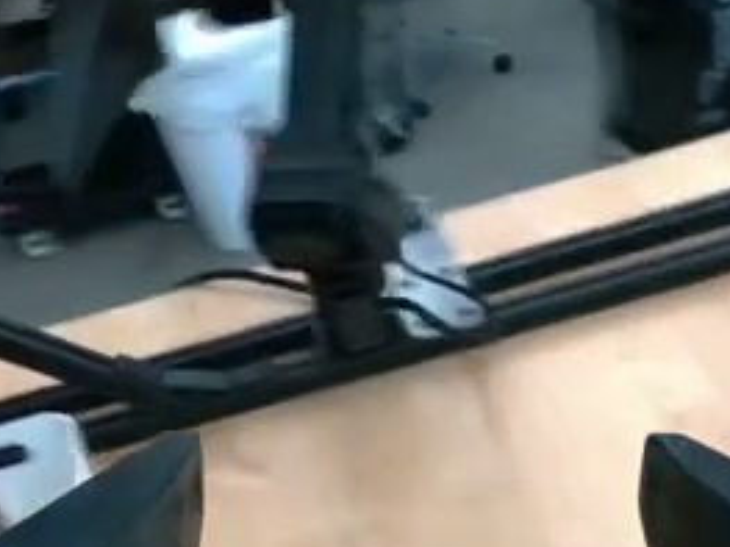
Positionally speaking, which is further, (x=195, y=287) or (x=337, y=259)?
(x=195, y=287)

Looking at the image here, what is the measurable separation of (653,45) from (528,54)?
0.899 meters

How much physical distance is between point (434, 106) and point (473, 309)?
90.29 inches

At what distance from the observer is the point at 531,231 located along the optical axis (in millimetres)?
716

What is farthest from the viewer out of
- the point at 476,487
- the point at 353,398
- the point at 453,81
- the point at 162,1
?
the point at 453,81

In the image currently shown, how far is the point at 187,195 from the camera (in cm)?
246.3

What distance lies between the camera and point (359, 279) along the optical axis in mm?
593

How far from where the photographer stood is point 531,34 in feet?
10.400

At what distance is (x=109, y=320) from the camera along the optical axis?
0.760 metres

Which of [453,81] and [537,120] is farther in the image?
[453,81]

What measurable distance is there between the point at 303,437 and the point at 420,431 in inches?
3.10

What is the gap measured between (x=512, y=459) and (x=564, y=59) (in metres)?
2.576

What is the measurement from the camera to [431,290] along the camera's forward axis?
2.090ft

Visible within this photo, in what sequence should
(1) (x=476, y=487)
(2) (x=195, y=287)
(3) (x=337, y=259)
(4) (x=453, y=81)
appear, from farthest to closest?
(4) (x=453, y=81) → (2) (x=195, y=287) → (3) (x=337, y=259) → (1) (x=476, y=487)

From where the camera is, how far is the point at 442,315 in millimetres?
623

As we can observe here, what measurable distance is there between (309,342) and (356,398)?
0.209ft

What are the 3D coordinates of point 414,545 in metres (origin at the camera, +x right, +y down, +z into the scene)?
(0.028, 0.153, 0.501)

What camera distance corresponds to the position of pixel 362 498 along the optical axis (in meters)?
0.538

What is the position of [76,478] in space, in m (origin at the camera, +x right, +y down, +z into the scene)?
(-0.177, 0.126, 0.542)

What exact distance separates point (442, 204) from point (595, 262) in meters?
1.681

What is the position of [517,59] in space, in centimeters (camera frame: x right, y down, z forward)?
(49.9, -70.0, 301.7)

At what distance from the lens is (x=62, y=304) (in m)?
2.377

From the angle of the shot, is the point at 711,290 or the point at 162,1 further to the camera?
the point at 711,290
